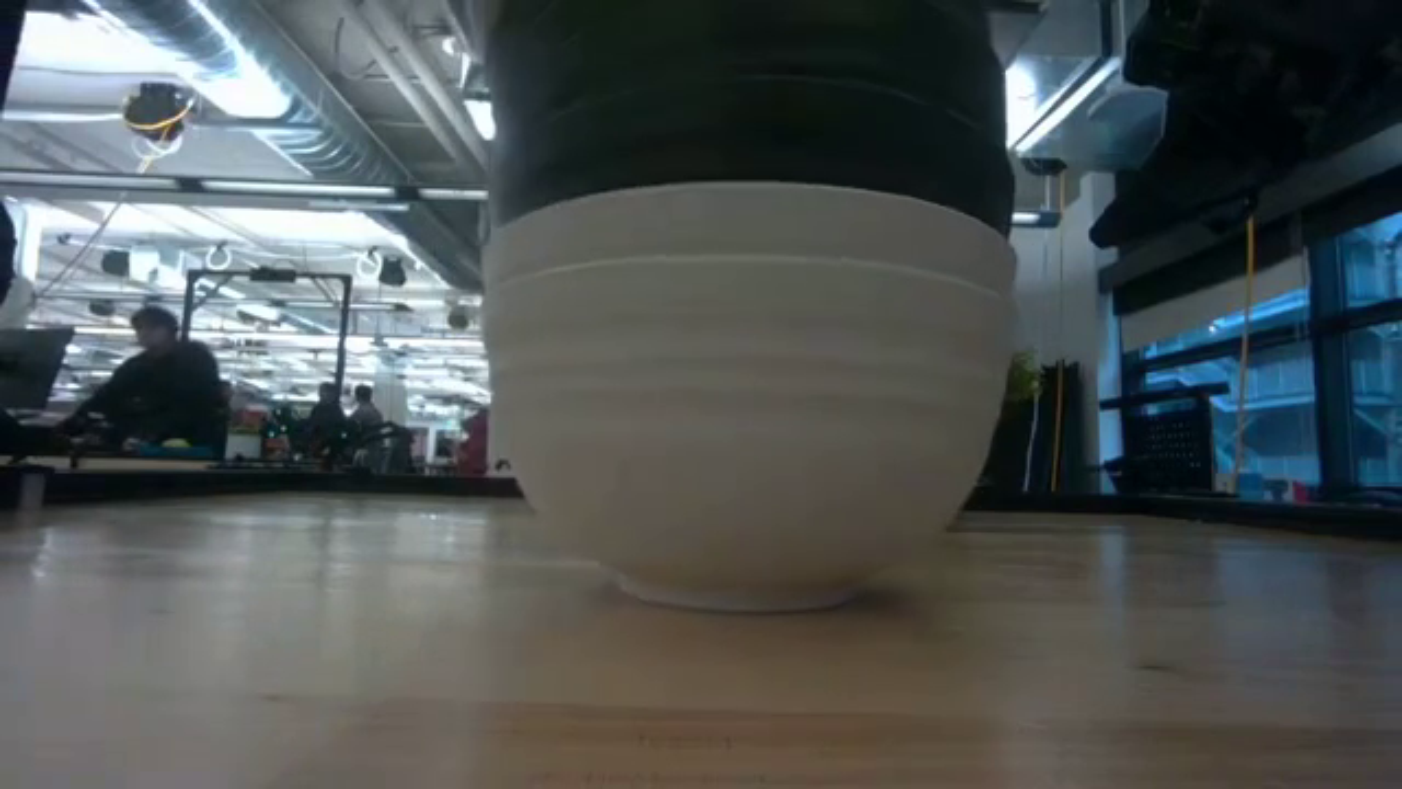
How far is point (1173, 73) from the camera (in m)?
0.40
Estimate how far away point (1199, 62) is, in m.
0.38
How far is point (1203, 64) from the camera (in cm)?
38.4
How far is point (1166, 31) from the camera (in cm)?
37.9
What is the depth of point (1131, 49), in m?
0.40
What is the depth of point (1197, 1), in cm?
35.8
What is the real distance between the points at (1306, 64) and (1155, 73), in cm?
13.5
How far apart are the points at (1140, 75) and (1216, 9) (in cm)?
12.2
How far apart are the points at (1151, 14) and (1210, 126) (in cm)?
8.0
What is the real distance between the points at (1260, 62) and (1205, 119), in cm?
3.9
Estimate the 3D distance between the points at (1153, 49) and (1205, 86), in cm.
3.7
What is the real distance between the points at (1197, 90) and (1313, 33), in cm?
12.4
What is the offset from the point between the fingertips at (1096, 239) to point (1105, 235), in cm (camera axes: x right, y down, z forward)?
0.0, -0.1, -0.8
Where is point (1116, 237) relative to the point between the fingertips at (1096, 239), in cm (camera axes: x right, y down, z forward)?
0.5, 0.1, -1.0
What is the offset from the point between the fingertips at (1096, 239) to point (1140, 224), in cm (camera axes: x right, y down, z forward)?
1.3, -0.4, -1.8
